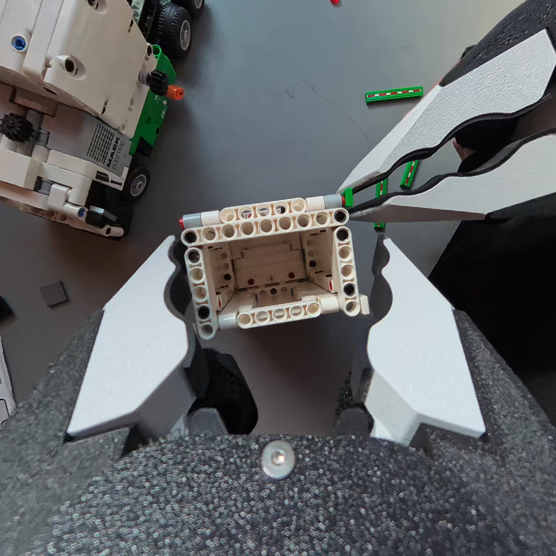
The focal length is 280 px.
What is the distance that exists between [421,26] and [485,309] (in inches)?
9.50

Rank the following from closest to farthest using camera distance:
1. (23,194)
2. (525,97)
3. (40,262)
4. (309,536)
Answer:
(309,536)
(525,97)
(23,194)
(40,262)

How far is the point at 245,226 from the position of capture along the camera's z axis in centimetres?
12.0

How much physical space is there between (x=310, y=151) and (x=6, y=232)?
0.817 ft

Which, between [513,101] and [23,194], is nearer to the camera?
[513,101]

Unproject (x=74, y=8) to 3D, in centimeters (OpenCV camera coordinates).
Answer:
(-9.0, -12.0, 12.0)

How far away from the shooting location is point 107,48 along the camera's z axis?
135mm

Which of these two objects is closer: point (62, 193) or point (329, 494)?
point (329, 494)

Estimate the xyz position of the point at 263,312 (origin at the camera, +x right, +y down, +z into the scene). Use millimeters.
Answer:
(-6, 15, 128)

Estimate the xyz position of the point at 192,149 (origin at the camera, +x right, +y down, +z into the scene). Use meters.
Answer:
(-0.068, -0.105, 0.221)

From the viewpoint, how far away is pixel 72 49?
4.85 inches

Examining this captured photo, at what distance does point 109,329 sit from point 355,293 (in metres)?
0.093

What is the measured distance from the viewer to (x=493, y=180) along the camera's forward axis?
0.120 m

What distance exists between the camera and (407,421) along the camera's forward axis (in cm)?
6.4

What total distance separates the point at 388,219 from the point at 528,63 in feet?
0.266

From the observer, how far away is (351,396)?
0.248 meters

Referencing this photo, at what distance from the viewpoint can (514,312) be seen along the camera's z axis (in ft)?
0.706

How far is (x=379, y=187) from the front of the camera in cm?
22.8

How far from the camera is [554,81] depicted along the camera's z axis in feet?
0.385

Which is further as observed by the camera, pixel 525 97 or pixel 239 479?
pixel 525 97

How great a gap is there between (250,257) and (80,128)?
0.114 meters

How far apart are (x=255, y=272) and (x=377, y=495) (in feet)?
0.423

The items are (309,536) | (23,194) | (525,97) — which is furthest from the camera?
(23,194)
